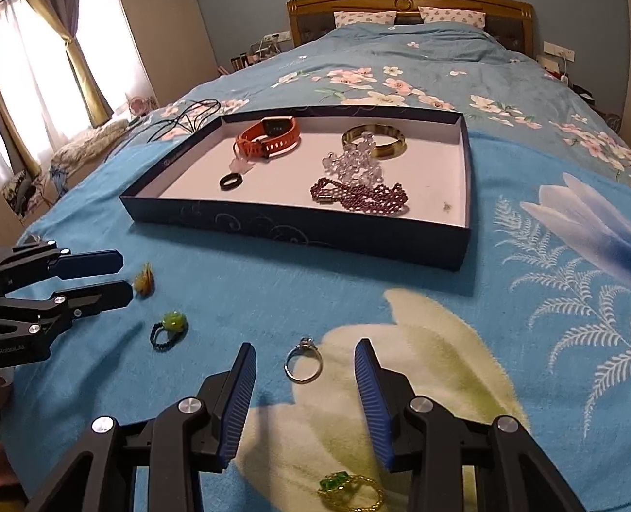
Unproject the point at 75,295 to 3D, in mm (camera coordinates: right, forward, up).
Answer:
(-141, 133, -20)

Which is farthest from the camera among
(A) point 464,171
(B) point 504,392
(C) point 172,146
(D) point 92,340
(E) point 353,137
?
(C) point 172,146

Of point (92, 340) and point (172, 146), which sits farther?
point (172, 146)

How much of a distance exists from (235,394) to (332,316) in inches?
2.98

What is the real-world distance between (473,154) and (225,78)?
1.30 meters

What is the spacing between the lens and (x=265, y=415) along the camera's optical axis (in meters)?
0.12

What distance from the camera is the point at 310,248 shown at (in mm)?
189

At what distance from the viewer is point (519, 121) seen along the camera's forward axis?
51.4 centimetres

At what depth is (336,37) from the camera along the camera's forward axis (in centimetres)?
150.3

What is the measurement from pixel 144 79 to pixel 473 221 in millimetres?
2703

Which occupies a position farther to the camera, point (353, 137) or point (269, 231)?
point (353, 137)

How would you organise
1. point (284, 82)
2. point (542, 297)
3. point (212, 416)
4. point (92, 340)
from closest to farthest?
point (212, 416) < point (542, 297) < point (92, 340) < point (284, 82)

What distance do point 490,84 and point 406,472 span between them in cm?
107.3

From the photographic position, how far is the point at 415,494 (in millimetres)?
48

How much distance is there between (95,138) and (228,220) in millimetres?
2283

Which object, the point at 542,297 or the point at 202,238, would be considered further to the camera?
the point at 202,238

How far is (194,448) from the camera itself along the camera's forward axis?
0.06 m

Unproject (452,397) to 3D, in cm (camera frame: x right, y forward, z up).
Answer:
(6.0, 10.9, -6.0)

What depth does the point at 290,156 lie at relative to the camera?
0.930 ft

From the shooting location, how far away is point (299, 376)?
13.1cm

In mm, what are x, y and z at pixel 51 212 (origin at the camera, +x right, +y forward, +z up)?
(-453, 361, 87)

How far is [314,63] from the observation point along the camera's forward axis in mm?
870

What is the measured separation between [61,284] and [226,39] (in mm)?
2940
